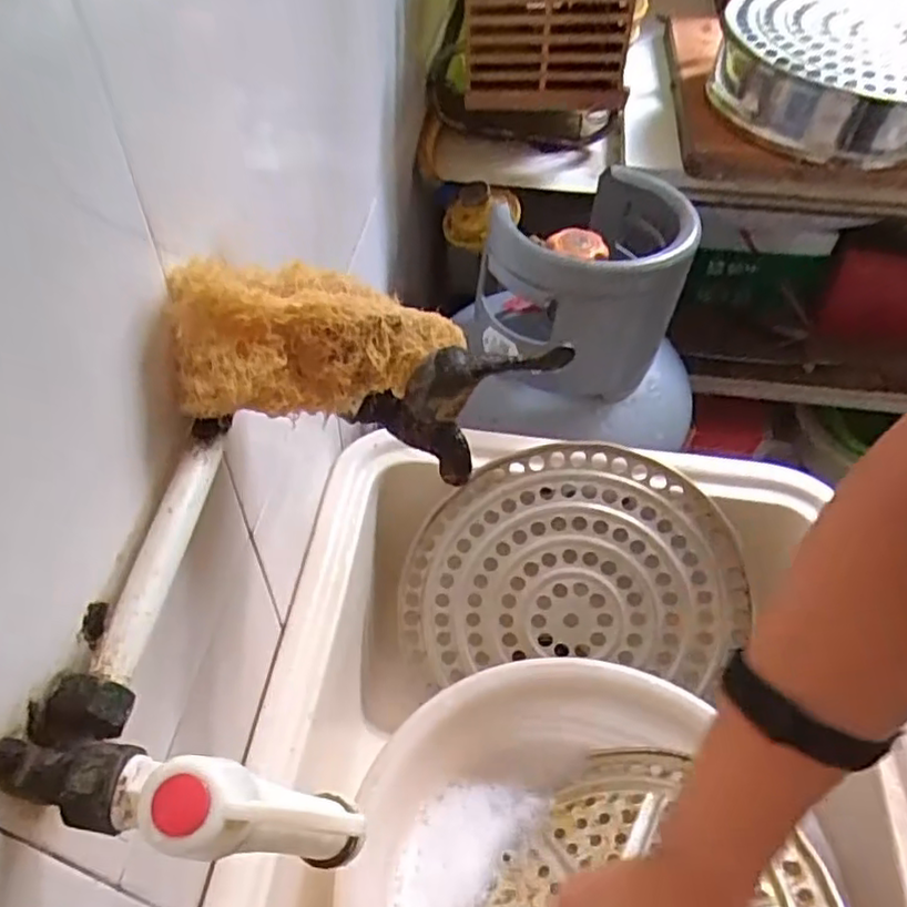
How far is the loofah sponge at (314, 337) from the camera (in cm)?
33.4
